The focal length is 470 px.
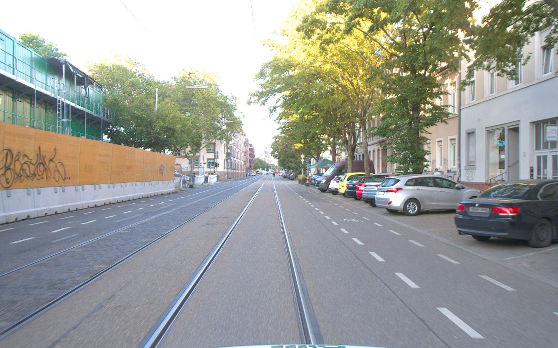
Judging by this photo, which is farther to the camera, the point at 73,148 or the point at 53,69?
the point at 53,69

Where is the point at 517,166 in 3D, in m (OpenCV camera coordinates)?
(10.80, -0.23, 21.65)

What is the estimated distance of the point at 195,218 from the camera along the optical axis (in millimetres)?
16217

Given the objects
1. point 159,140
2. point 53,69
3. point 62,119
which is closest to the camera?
point 62,119

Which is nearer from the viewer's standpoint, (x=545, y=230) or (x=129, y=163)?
(x=545, y=230)

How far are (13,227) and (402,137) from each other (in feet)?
49.3

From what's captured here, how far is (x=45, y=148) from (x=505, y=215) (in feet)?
50.6

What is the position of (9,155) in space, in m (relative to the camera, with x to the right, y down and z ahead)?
(-8.65, -0.48, 14.79)

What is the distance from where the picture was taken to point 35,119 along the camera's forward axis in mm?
29691

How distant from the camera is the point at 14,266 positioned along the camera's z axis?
789 cm

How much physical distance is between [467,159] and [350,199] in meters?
6.95

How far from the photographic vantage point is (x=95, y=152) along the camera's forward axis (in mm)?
22055

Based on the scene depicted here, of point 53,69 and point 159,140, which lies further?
point 159,140

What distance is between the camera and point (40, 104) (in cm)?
2955

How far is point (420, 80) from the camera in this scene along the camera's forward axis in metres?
19.5

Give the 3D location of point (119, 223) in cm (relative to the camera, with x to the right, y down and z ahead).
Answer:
(-515, 157, 1472)

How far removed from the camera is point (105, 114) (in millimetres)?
43514

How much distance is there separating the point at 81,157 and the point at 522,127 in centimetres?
1929

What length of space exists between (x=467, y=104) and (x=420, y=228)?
48.4 ft

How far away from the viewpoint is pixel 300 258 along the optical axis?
8468 millimetres

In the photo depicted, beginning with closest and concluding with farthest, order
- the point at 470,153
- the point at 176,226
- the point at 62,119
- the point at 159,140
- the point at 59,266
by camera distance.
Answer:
the point at 59,266 < the point at 176,226 < the point at 470,153 < the point at 62,119 < the point at 159,140

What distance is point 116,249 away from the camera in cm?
965

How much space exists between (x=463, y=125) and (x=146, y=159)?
1986 cm
